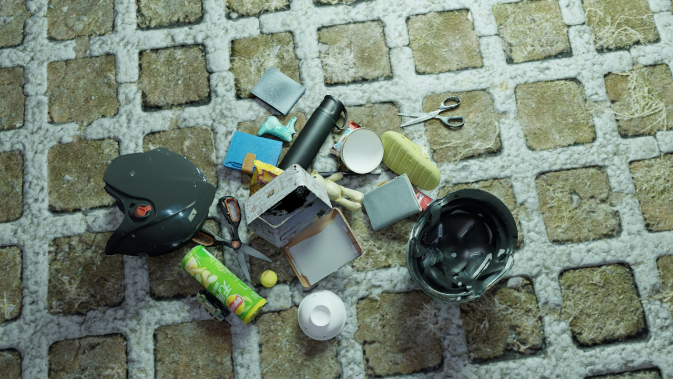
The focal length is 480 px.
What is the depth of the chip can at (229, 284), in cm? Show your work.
Edge pixels: (187, 253), (257, 313)
Real span across the line of sight ≈ 22.1 cm
Span in pixels = sqrt((257 - 187)^2 + (313 - 253)^2) = 92 px
Distance = focal length * real span / span in pixels = 480 * 22.1 / 92 = 115.3 cm
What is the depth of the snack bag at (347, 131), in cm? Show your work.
Edge pixels: (356, 122), (332, 154)
Real span across the line of sight ≈ 10.1 cm
Span in pixels = sqrt((356 - 332)^2 + (154 - 122)^2) = 40 px
Distance = focal length * real span / span in pixels = 480 * 10.1 / 40 = 121.2 cm
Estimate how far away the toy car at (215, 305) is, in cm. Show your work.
Edge pixels: (199, 290), (225, 318)
Real span across the line of sight ≈ 9.0 cm
Span in pixels = sqrt((225 - 199)^2 + (318 - 290)^2) = 38 px
Distance = focal length * real span / span in pixels = 480 * 9.0 / 38 = 113.7 cm
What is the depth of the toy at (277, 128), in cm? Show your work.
Edge pixels: (257, 132), (295, 132)
Real span across the line of sight ≈ 9.9 cm
Span in pixels = 295 - 257 = 38 px
Distance = focal length * real span / span in pixels = 480 * 9.9 / 38 = 125.1 cm
